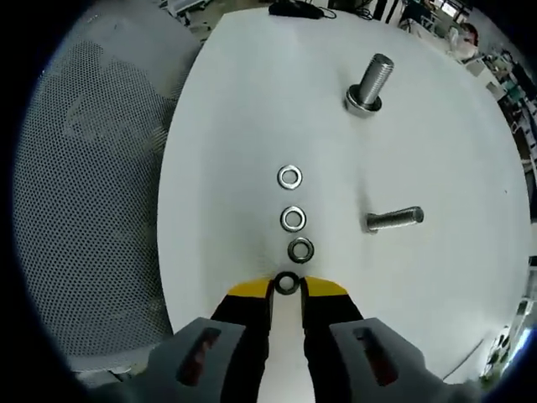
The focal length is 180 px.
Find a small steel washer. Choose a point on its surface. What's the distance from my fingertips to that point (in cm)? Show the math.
Where the fingertips would meet: at (293, 273), depth: about 12.8 cm
Small steel washer: at (289, 168), depth: about 13.9 cm
Ahead = object depth - fingertip depth = 13.9 - 12.8 = 1.1 cm
Right of the fingertips: about -0.3 cm
Down from the fingertips: about -8.1 cm
Distance = sqrt(ahead^2 + right^2 + down^2) = sqrt(1.1^2 + (-0.3)^2 + (-8.1)^2) = 8.2 cm
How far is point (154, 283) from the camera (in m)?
0.132
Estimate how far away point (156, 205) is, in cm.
15.3
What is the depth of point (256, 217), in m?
0.133
